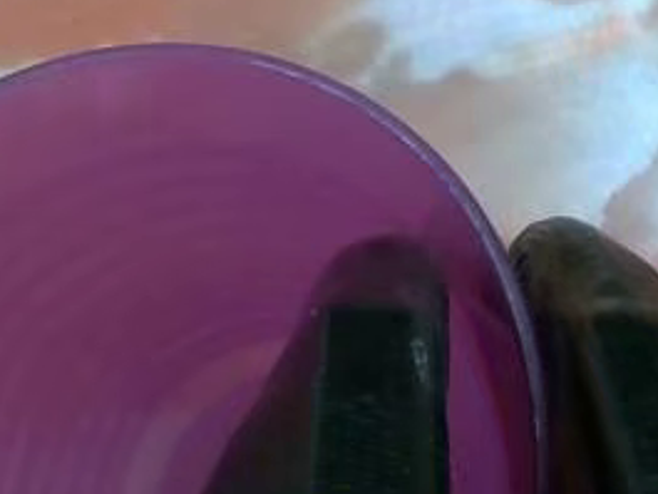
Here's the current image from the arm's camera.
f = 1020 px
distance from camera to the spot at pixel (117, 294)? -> 0.134 m
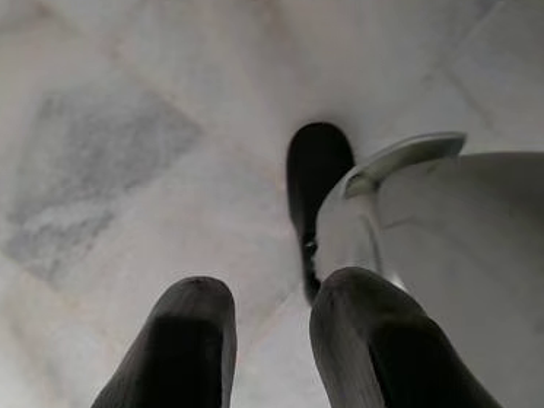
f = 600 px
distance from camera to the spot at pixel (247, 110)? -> 0.639 m
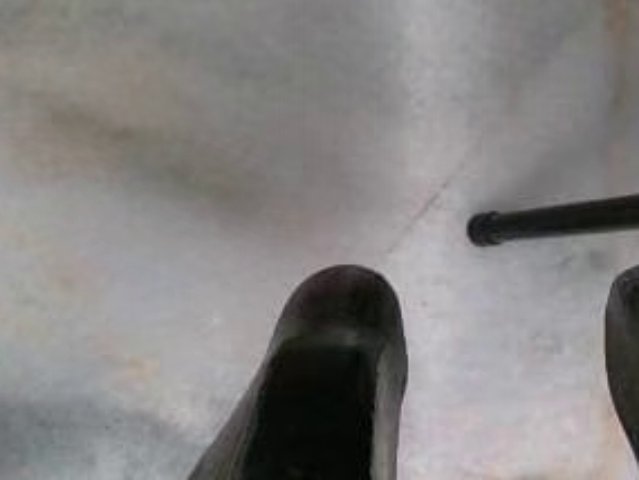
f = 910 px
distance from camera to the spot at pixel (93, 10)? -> 0.684 m
